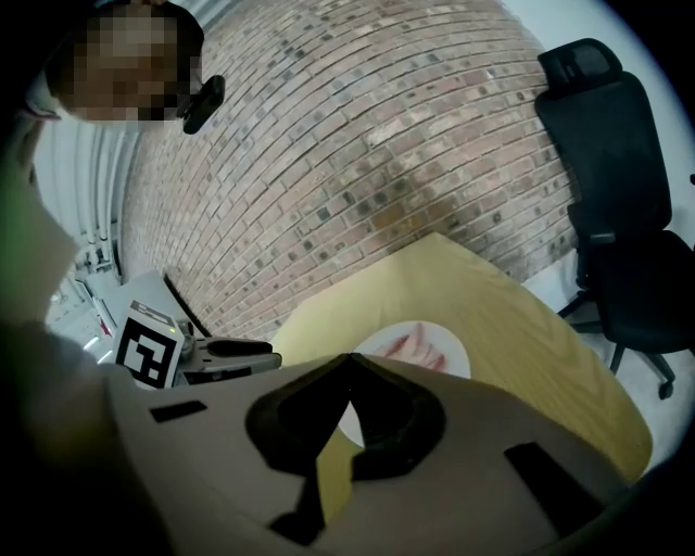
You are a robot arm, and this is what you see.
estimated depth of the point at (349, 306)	39.7 cm
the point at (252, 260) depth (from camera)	68.0 cm
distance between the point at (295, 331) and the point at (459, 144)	76.8 cm
